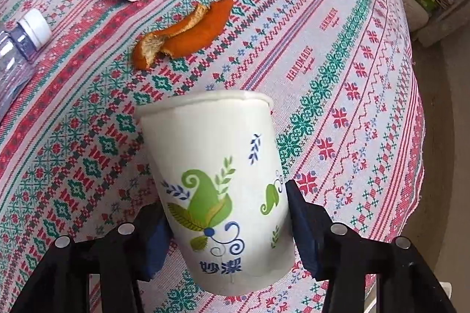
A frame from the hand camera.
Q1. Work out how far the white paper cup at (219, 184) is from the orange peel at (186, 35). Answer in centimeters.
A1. 10.7

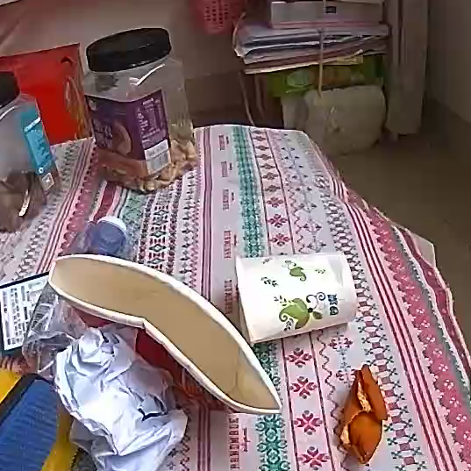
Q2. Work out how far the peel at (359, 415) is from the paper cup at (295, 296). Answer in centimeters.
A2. 9.6

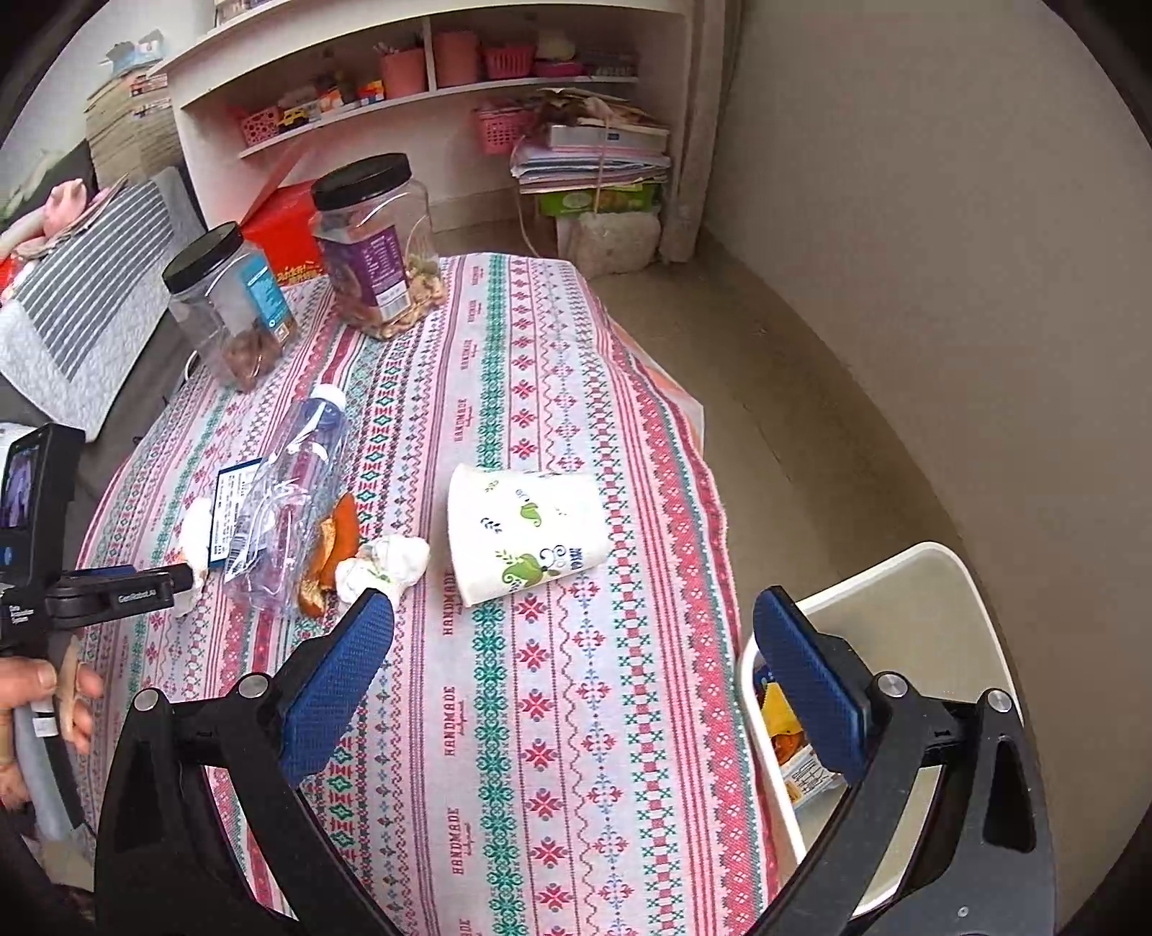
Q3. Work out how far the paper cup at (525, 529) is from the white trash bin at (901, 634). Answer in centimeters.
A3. 36.2

